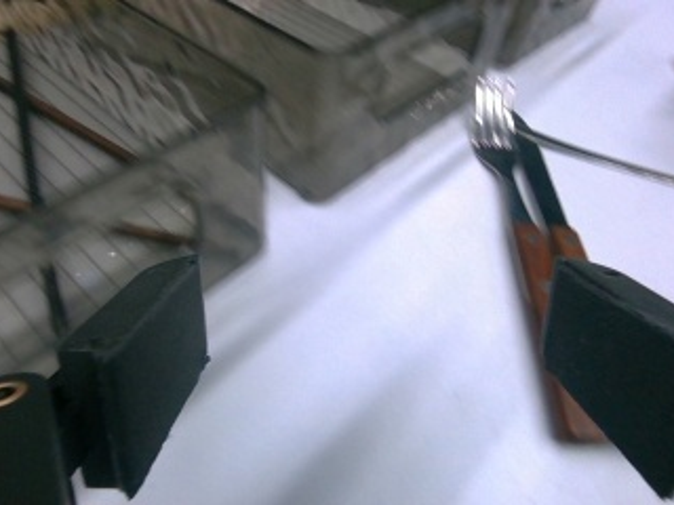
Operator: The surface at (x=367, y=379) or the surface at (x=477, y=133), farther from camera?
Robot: surface at (x=477, y=133)
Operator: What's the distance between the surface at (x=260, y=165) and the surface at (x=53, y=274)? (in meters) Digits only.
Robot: 0.098
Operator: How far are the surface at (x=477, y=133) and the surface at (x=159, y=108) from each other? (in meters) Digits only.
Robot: 0.173
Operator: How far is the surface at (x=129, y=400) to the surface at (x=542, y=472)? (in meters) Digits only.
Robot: 0.144
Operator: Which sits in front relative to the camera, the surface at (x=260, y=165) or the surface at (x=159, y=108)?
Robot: surface at (x=260, y=165)
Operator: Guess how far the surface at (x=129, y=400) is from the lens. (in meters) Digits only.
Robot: 0.068
